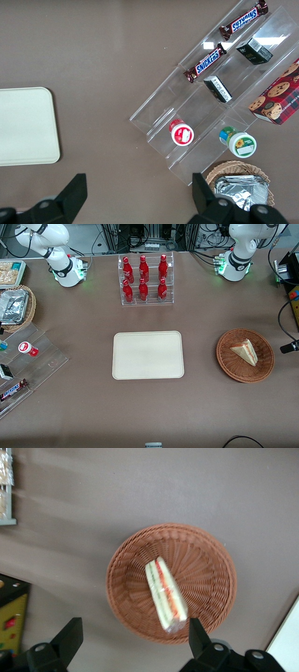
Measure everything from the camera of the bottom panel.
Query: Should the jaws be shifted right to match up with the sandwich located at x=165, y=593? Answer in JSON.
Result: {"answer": true}
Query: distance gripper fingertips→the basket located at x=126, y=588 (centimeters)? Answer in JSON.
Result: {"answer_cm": 30.0}
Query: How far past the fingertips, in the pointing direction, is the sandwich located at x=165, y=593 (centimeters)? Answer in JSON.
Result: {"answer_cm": 20.2}
